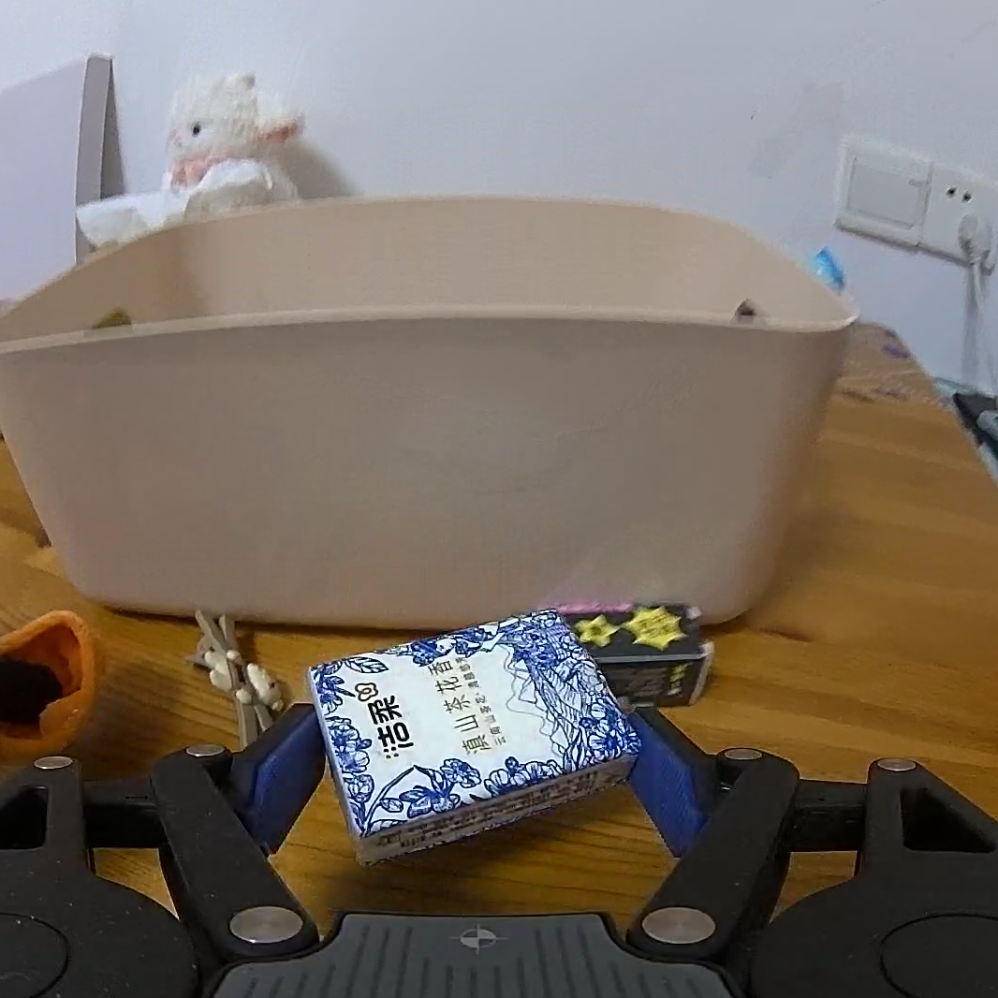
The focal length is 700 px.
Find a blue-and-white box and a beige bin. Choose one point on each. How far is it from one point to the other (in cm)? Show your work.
Blue-and-white box: at (462, 732), depth ~ 12.7 cm
Beige bin: at (343, 411), depth ~ 17.6 cm
Difference in the image plane ~ 7.7 cm
Depth difference = 17.6 - 12.7 = 4.9 cm
Straight-line distance = sqrt(difference in the image plane**2 + depth difference**2) = sqrt(7.7**2 + 4.9**2) = 9.1 cm
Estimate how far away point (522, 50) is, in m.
0.508
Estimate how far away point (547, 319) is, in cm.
15.7
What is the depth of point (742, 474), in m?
0.188
